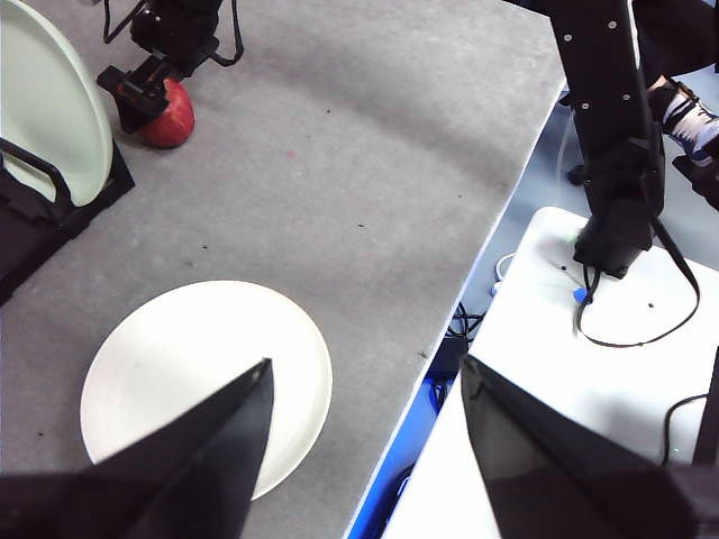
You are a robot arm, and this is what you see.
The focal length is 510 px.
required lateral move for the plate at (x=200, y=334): left
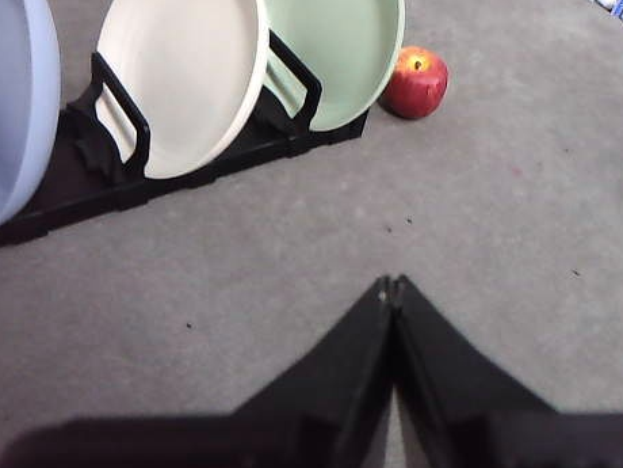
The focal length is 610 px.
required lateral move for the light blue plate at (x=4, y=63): left
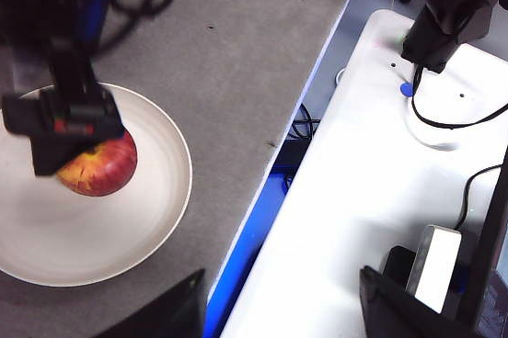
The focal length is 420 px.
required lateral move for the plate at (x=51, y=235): left
